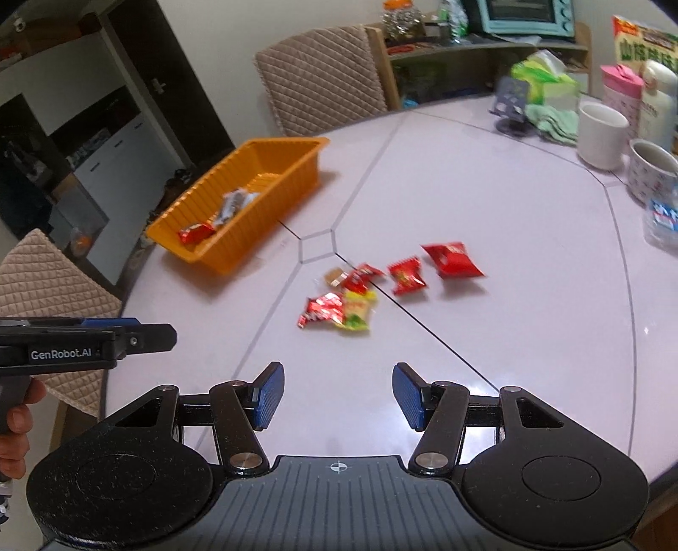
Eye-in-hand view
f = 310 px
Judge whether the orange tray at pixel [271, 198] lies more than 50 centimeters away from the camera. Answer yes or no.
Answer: no
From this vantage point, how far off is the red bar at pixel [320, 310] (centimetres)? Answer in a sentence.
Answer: The red bar at pixel [320, 310] is at a depth of 31.0 centimeters.
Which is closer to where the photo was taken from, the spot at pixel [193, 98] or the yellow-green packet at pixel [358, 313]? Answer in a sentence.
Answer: Comparing how far the spot at pixel [193, 98] and the yellow-green packet at pixel [358, 313] are from the camera, the nearer is the yellow-green packet at pixel [358, 313].
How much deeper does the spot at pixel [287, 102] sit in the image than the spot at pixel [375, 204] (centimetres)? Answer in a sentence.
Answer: The spot at pixel [287, 102] is farther from the camera than the spot at pixel [375, 204] by 63.0 centimeters.
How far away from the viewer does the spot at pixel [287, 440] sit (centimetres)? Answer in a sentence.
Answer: The z-distance from the camera to the spot at pixel [287, 440] is 25.6 centimeters.
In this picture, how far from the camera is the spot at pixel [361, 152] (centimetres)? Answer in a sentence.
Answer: The z-distance from the camera to the spot at pixel [361, 152] is 51.8 centimeters.
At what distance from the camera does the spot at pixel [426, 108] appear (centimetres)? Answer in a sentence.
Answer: From the look of it, the spot at pixel [426, 108] is 57.7 centimeters from the camera.
